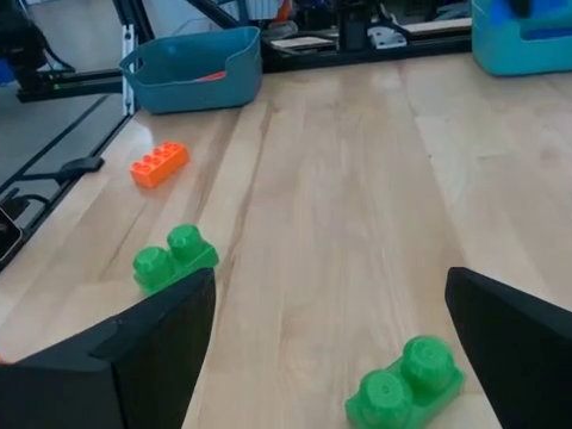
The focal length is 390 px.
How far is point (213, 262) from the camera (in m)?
0.32
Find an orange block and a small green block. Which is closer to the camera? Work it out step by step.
Orange block: pixel (166, 160), depth ≈ 43.2 cm
Small green block: pixel (163, 266), depth ≈ 28.8 cm
Compare the depths: 28.8 < 43.2
Answer: small green block
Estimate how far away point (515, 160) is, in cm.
37.5
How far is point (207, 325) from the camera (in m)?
0.10
